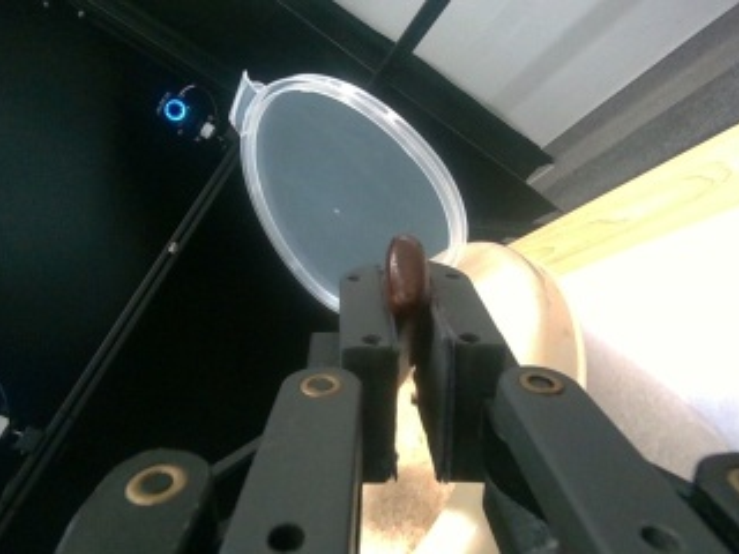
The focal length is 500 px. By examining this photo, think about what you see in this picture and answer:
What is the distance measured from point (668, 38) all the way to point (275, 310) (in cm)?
143.7

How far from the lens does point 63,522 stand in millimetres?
1003

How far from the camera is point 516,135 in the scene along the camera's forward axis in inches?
79.26

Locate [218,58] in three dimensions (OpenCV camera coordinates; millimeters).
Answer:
(-453, -653, 1482)

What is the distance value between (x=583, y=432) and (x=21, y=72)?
1.552m

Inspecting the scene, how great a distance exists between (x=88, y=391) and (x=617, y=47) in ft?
5.886

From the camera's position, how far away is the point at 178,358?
3.957 ft

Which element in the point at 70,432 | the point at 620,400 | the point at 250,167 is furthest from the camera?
the point at 70,432

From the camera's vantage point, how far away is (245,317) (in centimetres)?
131.8

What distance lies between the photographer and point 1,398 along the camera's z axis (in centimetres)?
101.7

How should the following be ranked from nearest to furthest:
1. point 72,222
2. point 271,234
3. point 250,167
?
point 250,167 → point 271,234 → point 72,222

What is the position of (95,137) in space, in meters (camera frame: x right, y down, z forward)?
(-0.706, -0.360, 1.266)

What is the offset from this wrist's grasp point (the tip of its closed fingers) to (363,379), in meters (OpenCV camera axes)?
(-0.006, 0.010, -0.032)

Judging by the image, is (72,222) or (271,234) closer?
(271,234)

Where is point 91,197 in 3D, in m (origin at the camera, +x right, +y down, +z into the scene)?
(-0.690, -0.197, 1.219)

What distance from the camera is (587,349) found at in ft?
0.665

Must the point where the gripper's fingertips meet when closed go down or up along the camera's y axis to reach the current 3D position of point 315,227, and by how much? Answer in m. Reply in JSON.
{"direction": "up", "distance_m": 0.036}

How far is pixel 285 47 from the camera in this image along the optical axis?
1.403m

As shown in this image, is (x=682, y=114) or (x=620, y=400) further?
(x=682, y=114)

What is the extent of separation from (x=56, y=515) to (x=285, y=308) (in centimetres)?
68.6

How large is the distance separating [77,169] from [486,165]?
1.029 metres

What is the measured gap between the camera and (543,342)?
0.176 metres

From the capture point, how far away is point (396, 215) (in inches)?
9.38

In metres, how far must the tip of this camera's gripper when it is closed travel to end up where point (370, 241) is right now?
0.158

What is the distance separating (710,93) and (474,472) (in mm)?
1773

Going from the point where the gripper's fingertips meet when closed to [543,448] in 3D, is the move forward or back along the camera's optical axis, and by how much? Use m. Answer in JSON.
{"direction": "back", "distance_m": 0.054}

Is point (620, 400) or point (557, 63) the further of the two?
point (557, 63)
